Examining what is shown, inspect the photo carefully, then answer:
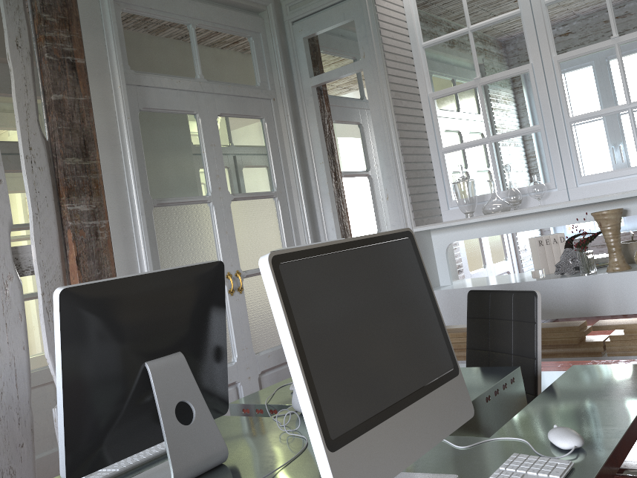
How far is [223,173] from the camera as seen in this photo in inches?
136

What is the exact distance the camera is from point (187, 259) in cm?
320

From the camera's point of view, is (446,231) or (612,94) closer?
(612,94)

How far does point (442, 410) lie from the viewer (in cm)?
132

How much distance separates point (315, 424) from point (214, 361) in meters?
0.77

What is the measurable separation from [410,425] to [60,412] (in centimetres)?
75

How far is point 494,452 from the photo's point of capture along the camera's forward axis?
1.39m

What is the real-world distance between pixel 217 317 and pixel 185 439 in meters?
0.34

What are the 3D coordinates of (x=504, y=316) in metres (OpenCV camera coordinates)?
(0.70, 0.29, 2.50)

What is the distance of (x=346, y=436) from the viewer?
109 cm

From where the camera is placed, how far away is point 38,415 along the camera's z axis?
4109mm

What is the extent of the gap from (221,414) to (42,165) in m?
1.42

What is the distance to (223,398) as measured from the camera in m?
1.80

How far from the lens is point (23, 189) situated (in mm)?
5068

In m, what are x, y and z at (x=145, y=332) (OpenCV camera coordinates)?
(-0.40, 0.22, 1.56)

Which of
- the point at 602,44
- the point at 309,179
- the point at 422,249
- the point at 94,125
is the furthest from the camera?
the point at 309,179

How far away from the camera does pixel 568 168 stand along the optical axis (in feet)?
11.0

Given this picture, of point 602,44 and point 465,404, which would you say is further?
point 602,44

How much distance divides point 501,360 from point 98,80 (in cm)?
204

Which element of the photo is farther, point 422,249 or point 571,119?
point 422,249

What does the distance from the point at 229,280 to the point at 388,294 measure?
2.16m

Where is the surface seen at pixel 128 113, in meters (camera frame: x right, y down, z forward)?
(-0.85, -0.56, 2.93)

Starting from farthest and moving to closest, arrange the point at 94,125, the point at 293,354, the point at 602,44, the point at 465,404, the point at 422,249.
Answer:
1. the point at 422,249
2. the point at 602,44
3. the point at 94,125
4. the point at 465,404
5. the point at 293,354
